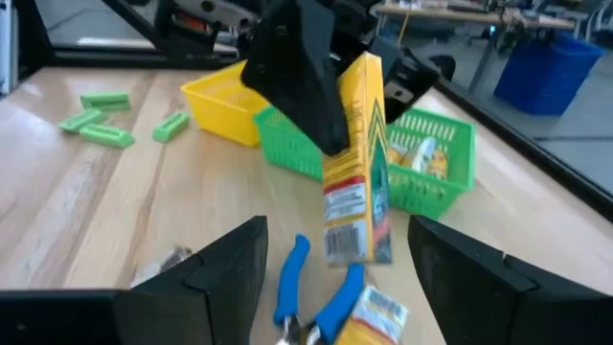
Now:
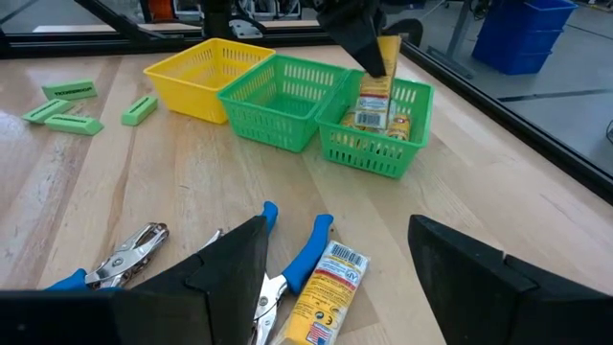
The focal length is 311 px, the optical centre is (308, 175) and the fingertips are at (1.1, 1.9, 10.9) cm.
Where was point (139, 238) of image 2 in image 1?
[163, 262]
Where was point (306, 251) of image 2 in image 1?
[341, 295]
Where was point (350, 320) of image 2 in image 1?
out of view
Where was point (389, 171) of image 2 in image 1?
[427, 211]
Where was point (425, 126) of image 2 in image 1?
[469, 169]
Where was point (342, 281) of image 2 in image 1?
[381, 333]
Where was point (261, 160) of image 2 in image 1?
[291, 188]
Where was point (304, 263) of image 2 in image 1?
[338, 308]
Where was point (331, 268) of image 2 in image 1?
[369, 318]
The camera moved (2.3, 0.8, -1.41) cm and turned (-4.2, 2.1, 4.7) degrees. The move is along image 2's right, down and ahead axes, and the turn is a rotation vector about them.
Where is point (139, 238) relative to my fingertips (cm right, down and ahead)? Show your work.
Same point in image 1: (163, 262)
Lens distortion: small
Corrected for the turn = (163, 262) rotated by (4.2, -2.1, -4.7) degrees = (159, 251)
Shift in x = 159 - 139 = 20 px
Pixels from centre = 159 - 308 = -149 px
Depth = (focal length * move right - pixels from centre * move ahead) / shift = (311 * 2.3 - (-149) * (-1.41)) / 20 = (715.3 - 210.09) / 20 = 505.21 / 20 = 25.3 cm
Right of the camera = (x - centre x) * depth / focal length = (139 - 308) * 25.3 / 311 = -13.7 cm
Down from the camera = (y - centre y) * depth / focal length = (238 - 175) * 25.3 / 311 = 5.1 cm
Offset = (right, down, depth) - fingertips = (-13.7, 5.1, 25.3) - (1.1, 1.9, 10.9) = (-14.8, 3.2, 14.4) cm
Between the fingers? no
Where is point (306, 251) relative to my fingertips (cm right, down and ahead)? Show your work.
Same point in image 1: (341, 295)
Lens distortion: small
Corrected for the turn = (341, 295) rotated by (4.2, -2.1, -4.7) degrees = (337, 267)
Shift in x = 337 - 306 = 31 px
Pixels from centre = 337 - 308 = 29 px
Depth = (focal length * move right - pixels from centre * move ahead) / shift = (311 * 2.3 - 29 * (-1.41)) / 31 = (715.3 - (-40.89)) / 31 = 756.19 / 31 = 24.4 cm
Right of the camera = (x - centre x) * depth / focal length = (306 - 308) * 24.4 / 311 = -0.2 cm
Down from the camera = (y - centre y) * depth / focal length = (251 - 175) * 24.4 / 311 = 6.0 cm
Offset = (right, down, depth) - fingertips = (-0.2, 6.0, 24.4) - (1.1, 1.9, 10.9) = (-1.3, 4.1, 13.5) cm
Between the fingers? no
